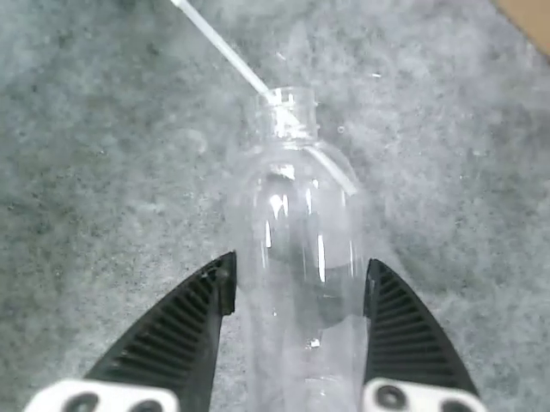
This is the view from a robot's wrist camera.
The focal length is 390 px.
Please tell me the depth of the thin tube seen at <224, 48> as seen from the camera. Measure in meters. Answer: About 0.141 meters.
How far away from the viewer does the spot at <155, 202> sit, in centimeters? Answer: It's about 14.8 centimeters away.
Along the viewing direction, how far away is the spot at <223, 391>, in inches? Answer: I'd estimate 6.2 inches.
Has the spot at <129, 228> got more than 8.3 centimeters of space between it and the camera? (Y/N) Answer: Y
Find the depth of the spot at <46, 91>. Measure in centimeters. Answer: Somewhere near 14.2 centimeters.
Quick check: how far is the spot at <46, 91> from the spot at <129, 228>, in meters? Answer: About 0.058 meters, straight-line.
